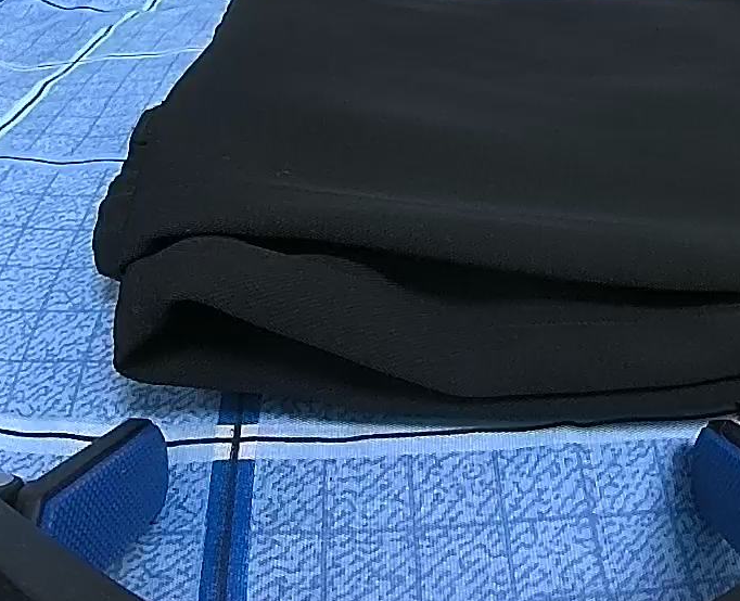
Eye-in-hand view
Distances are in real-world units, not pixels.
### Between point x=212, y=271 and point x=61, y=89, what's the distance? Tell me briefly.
approx 20.2 cm

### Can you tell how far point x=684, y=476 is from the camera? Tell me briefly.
The depth is 14.8 cm.

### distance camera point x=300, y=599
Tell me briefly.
About 13.6 cm from the camera.

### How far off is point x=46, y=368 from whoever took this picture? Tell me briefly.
The depth is 17.5 cm.

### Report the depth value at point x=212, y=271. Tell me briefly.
Its depth is about 14.4 cm.

